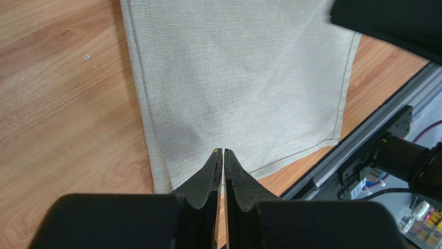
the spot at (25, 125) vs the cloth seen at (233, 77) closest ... spot at (25, 125)
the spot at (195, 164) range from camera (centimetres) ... 21.0
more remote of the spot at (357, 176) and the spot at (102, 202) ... spot at (357, 176)
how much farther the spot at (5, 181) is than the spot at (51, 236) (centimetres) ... 11.1
